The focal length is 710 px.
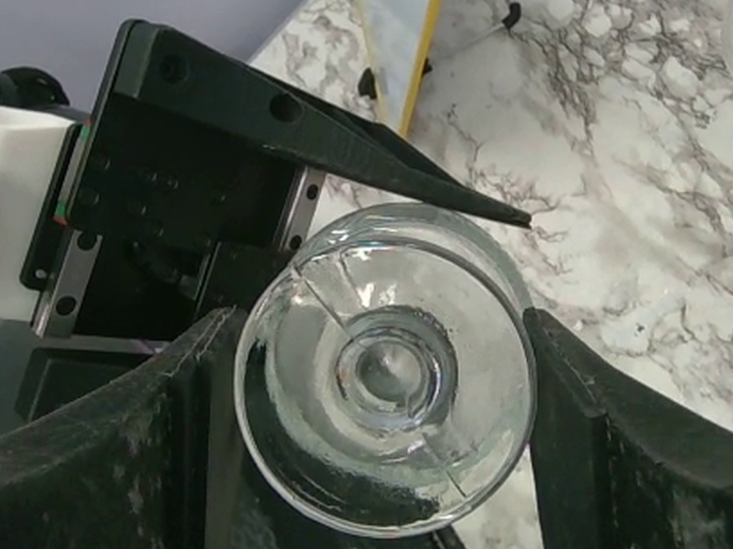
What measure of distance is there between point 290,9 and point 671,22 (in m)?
0.464

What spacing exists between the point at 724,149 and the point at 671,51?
0.325 ft

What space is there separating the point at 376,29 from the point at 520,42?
0.133 metres

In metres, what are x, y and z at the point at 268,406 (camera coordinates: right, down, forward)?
(-0.017, 0.024, 0.129)

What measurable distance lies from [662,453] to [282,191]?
0.198 meters

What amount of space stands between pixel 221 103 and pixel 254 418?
0.343 feet

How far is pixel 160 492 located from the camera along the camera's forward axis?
93mm

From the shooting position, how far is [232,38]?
833mm

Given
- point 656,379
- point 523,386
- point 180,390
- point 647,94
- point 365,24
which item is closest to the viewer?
point 180,390

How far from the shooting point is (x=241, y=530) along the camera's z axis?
2.172 ft

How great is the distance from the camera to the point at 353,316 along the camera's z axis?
0.129 meters

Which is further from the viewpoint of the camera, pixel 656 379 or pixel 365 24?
pixel 365 24

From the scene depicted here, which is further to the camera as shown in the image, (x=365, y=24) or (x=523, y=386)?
(x=365, y=24)

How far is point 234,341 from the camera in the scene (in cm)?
12.9

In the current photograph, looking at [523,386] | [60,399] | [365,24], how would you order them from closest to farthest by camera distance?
1. [523,386]
2. [60,399]
3. [365,24]

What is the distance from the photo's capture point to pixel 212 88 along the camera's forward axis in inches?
7.80

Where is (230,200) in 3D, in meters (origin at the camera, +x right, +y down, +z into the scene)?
(-0.045, -0.025, 0.236)

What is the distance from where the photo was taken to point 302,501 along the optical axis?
0.415 feet

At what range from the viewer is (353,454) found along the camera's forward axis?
12.7cm

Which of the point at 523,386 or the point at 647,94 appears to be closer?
the point at 523,386

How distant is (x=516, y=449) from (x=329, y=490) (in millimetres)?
33

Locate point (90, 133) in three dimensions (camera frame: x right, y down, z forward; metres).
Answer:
(-0.076, -0.039, 0.197)

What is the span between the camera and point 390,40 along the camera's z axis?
583mm
